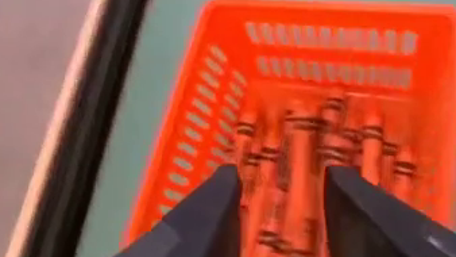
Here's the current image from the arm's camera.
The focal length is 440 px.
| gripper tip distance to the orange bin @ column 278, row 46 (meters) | 0.132 |
